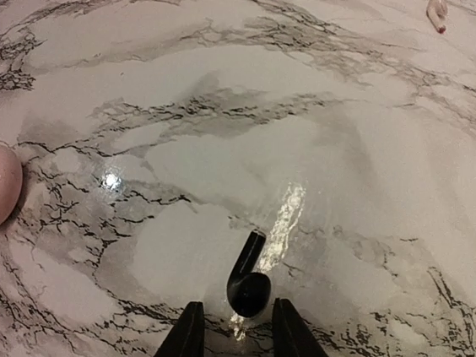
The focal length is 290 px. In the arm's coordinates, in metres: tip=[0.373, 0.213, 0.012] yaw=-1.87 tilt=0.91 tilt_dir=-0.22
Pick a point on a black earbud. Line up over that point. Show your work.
Black earbud: at (248, 289)
Spot straight below the gripper: (239, 314)
Error right in the image: about 0.003 m
Error up in the image: about 0.009 m
Image right, in the arm's axes = (cos(yaw), sin(yaw)) = (cos(-1.87), sin(-1.87)) = (-0.295, -0.956)
Image up, in the arm's axes = (-sin(yaw), cos(yaw)) = (0.956, -0.295)
Move = error right * image right + error up * image up = 0.003 * (-0.295, -0.956) + 0.009 * (0.956, -0.295) = (0.008, -0.006) m
Goal = tip + move = (0.373, 0.213) + (0.008, -0.006) = (0.381, 0.207) m
Distance to move = sqrt(0.008^2 + (-0.006)^2) = 0.010 m
Lined up before moving (within 0.02 m)? 0.010 < 0.02, so yes
